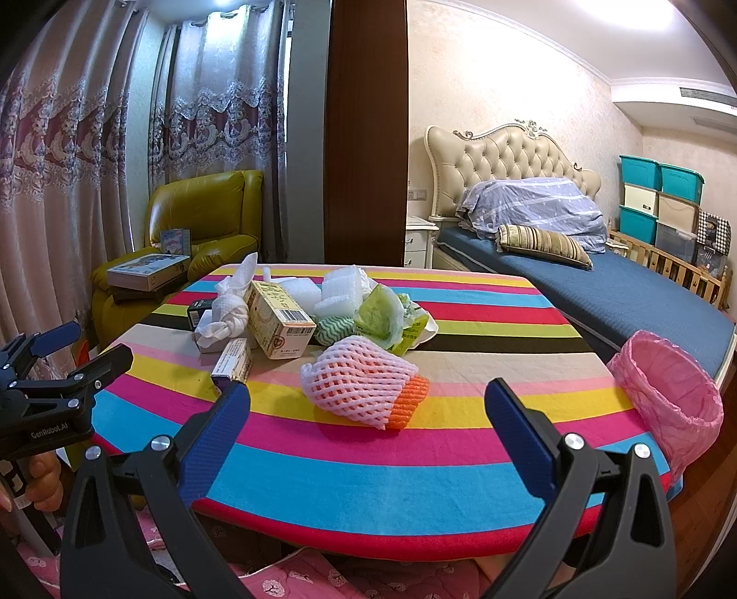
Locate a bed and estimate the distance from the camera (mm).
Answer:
(599,286), 962 mm

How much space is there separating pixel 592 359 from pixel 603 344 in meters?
0.59

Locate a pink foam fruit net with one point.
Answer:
(357, 384)

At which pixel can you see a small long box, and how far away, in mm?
(232,362), 287 mm

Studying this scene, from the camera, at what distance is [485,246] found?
5.040 feet

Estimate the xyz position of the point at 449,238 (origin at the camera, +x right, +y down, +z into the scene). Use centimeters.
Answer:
(57.1, -45.2, 190.9)

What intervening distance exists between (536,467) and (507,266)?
4.563 feet

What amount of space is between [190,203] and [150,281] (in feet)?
2.31

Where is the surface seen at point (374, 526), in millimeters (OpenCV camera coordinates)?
(5, 164, 160)

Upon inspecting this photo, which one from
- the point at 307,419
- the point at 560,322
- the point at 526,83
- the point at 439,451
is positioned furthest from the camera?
the point at 526,83

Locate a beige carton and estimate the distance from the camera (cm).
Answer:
(278, 317), 31.1 cm

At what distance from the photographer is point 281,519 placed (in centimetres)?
16.1

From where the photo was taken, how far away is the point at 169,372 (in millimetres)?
308

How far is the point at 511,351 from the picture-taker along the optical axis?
364 millimetres

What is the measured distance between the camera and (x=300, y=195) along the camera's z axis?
1.64 m

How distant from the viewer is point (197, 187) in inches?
55.84

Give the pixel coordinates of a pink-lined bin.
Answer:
[667, 401]

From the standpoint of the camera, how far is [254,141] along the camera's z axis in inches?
63.48

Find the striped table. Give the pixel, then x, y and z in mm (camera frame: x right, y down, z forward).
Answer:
(414, 460), at (41, 137, 217)

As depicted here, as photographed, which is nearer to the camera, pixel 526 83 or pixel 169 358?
pixel 169 358

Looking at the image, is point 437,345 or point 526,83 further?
point 526,83

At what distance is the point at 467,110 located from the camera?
1817 millimetres

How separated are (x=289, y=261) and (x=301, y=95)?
43.71 inches
